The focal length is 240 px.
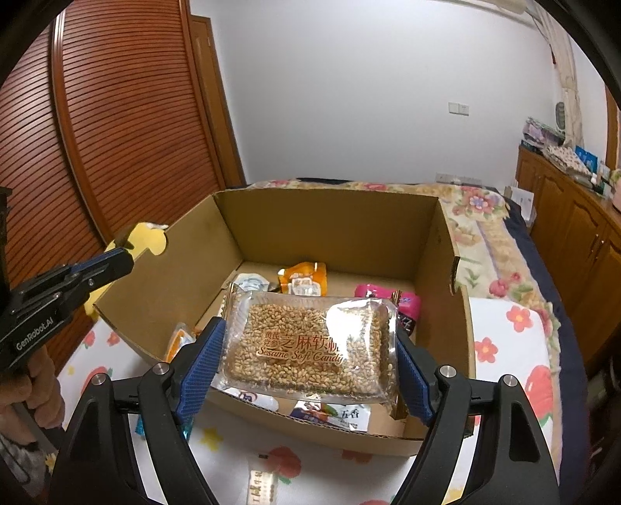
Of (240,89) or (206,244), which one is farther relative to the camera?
(240,89)

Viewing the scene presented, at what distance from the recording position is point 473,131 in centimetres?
132.9

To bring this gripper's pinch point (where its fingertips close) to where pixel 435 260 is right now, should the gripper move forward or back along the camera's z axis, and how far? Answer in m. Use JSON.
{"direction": "forward", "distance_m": 0.079}

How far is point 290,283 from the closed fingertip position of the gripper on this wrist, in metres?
0.18

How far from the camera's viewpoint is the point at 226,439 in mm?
171

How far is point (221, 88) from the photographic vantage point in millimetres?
1618

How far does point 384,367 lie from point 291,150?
213.2 cm

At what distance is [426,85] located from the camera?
4.116 feet

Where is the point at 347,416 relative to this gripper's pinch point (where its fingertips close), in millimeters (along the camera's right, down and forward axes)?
(38, 107, 50)

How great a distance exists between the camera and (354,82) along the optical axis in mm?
1425

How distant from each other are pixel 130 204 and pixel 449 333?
96.4cm

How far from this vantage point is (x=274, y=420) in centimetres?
10.8

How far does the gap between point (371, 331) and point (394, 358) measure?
1.6 centimetres

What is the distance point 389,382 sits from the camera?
0.08m

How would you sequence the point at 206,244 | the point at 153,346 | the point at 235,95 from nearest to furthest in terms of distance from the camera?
1. the point at 153,346
2. the point at 206,244
3. the point at 235,95

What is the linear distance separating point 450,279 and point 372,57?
1.88 meters

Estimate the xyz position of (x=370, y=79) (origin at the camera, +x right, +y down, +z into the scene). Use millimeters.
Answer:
(499, -1326, 1371)

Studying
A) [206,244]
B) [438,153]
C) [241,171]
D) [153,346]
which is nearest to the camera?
[153,346]

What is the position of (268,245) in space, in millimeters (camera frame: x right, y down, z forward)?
(-53, -17, 350)

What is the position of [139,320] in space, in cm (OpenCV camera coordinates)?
(-18.4, 7.1, 21.6)

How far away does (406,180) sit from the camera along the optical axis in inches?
71.75

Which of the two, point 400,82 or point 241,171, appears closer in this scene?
point 400,82

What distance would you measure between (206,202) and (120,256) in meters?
0.19

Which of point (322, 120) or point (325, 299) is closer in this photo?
point (325, 299)

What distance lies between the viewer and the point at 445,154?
1.55m

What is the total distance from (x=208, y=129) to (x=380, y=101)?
4.190 ft

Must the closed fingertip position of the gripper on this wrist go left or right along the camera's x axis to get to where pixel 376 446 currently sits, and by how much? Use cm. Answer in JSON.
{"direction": "right", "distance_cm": 4.1}
